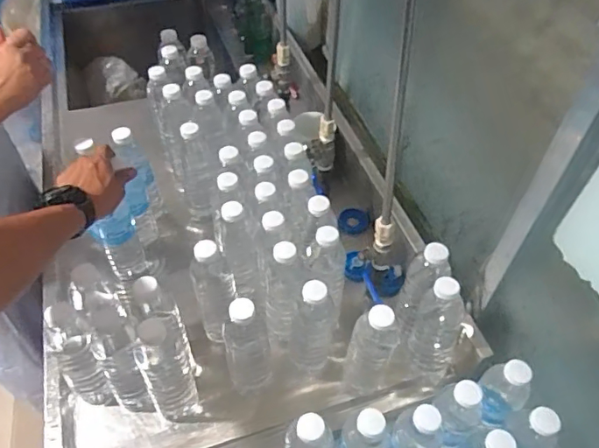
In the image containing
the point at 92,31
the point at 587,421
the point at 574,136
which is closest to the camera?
the point at 574,136

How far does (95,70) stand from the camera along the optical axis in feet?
4.80

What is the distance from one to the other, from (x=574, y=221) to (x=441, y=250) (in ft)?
0.57

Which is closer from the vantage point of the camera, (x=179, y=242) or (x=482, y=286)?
(x=482, y=286)

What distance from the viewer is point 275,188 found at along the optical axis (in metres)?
0.76

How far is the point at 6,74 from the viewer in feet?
2.31

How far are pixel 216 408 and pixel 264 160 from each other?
38.7 centimetres

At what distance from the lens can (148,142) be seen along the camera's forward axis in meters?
1.07

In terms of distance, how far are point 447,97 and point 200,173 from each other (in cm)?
47.1

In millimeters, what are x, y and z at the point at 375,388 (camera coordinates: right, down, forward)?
(113, 245, 751)

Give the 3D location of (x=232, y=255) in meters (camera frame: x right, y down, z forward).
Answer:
(-0.102, 0.047, 0.763)

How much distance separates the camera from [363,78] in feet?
3.54

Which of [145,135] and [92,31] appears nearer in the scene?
[145,135]

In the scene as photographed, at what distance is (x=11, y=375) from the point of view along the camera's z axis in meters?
1.24

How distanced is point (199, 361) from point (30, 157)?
4.538ft

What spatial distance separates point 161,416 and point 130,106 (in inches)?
27.44

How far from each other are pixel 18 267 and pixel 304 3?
1.01 m

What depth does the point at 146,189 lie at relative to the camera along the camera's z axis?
2.810 feet

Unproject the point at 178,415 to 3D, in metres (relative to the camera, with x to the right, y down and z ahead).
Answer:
(-0.173, 0.272, 0.717)

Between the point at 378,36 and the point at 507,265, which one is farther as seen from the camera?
the point at 378,36

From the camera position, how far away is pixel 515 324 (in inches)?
26.98

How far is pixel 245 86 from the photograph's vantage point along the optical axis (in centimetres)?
95.9

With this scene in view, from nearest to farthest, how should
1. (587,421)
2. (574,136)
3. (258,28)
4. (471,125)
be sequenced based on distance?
1. (574,136)
2. (587,421)
3. (471,125)
4. (258,28)
